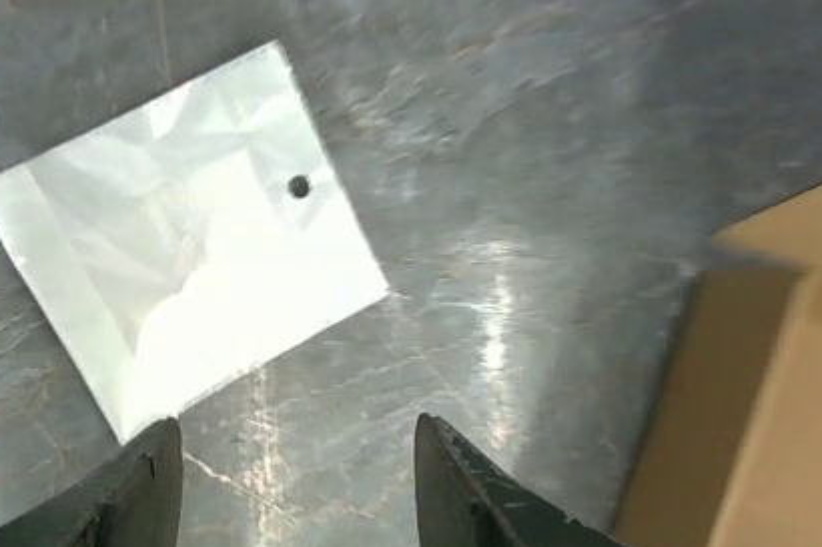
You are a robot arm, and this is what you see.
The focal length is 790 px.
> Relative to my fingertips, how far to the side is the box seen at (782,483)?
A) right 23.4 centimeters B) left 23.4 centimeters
A)
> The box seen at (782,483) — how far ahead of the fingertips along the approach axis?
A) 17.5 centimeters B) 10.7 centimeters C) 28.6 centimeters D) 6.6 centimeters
B)
